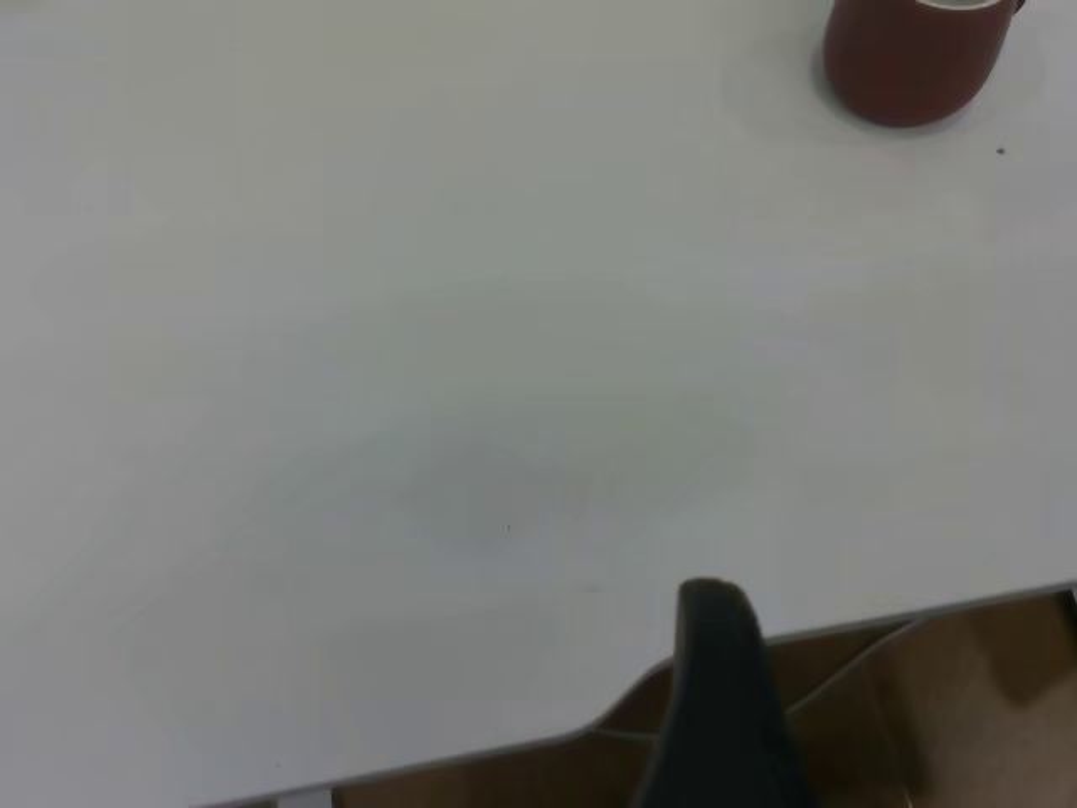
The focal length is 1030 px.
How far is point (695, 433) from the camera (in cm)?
50.4
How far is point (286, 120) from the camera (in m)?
0.591
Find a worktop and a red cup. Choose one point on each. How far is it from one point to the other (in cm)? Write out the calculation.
Worktop: pixel (423, 372), depth ≈ 51.9 cm
Red cup: pixel (909, 59), depth ≈ 53.7 cm
Gap in the image plane ≈ 29.8 cm
Depth gap = 53.7 - 51.9 = 1.8 cm
Total distance = sqrt(gap in the image plane^2 + depth gap^2) = sqrt(29.8^2 + 1.8^2) = 29.9 cm
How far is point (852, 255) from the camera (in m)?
0.551
